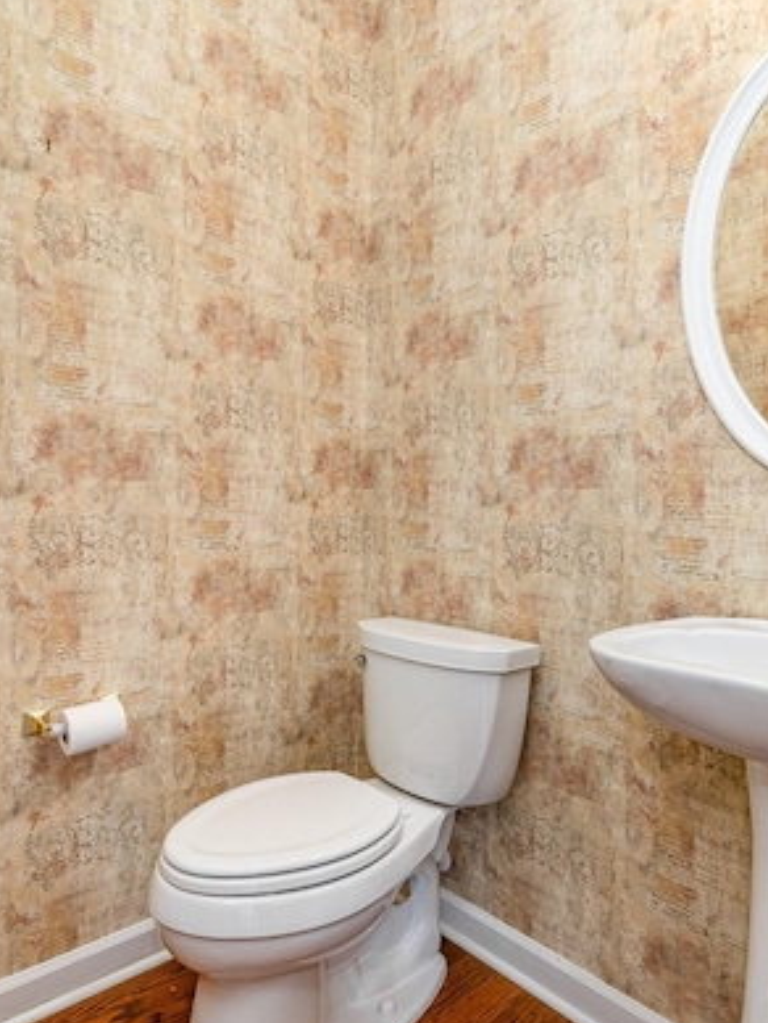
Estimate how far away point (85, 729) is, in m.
1.42
